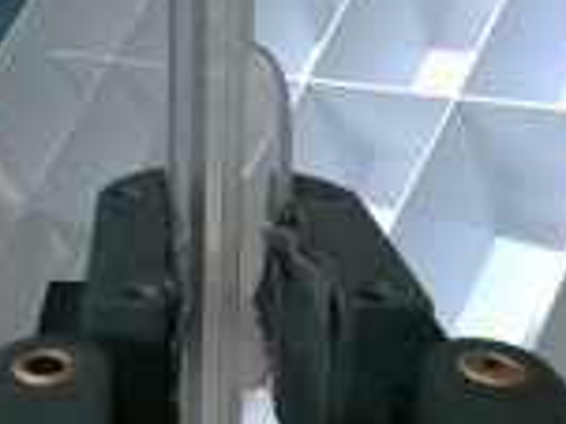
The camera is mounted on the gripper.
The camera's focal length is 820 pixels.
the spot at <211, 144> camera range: 0.091m
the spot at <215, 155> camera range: 0.092m
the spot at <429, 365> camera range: 0.075m
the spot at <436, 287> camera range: 0.274m
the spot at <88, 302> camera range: 0.076m
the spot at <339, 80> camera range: 0.312m
